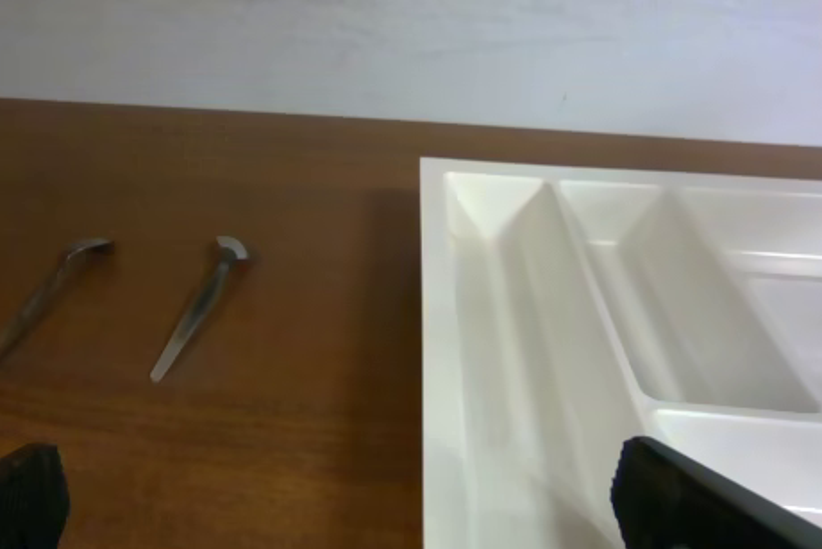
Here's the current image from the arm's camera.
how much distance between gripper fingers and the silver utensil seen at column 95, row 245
37.3 cm
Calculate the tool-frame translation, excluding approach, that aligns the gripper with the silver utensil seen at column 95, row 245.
left: 18.1 cm and down: 9.9 cm
